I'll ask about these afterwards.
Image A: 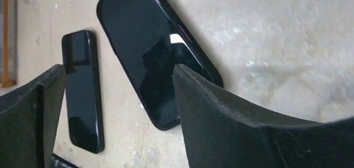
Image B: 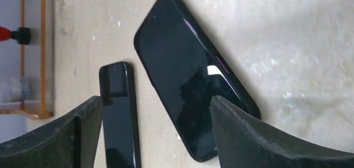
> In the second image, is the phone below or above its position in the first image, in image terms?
Below
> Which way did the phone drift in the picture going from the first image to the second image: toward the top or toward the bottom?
Toward the bottom
